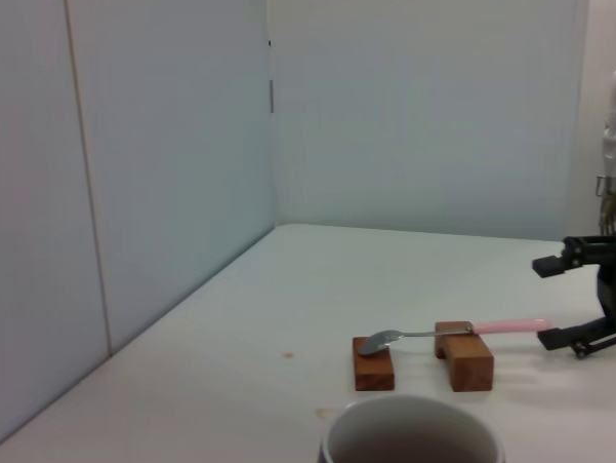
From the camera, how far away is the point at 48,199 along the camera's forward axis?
0.47 metres

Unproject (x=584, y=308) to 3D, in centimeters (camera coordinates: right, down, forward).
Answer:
(26.7, 7.4, 60.9)

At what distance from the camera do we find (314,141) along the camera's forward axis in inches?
34.46

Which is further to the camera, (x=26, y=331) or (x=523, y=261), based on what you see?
(x=523, y=261)

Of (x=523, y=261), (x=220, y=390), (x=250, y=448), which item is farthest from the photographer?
(x=523, y=261)

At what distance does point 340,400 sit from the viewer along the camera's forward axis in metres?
0.47

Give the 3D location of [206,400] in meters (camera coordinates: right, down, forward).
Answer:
(-0.078, 0.130, 0.477)

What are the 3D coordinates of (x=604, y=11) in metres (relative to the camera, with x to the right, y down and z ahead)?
(1.047, -0.777, 2.249)

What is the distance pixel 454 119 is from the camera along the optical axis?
2.703ft

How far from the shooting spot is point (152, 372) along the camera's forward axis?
1.704 ft

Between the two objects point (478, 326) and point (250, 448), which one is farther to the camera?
point (478, 326)

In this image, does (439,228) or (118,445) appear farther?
(439,228)

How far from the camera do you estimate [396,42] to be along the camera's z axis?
81.3 cm

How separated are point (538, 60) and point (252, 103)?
0.36m

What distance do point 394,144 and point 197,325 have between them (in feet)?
1.30

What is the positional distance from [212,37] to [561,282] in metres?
0.46

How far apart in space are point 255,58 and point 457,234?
36.1 centimetres

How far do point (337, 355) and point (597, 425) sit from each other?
202 mm

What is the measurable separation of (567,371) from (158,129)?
420mm

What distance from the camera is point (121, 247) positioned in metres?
0.56

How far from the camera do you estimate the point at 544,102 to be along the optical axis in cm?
79.4

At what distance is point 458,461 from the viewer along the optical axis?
0.30 meters

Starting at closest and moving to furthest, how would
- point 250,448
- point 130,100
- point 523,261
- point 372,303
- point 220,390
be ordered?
point 250,448, point 220,390, point 130,100, point 372,303, point 523,261
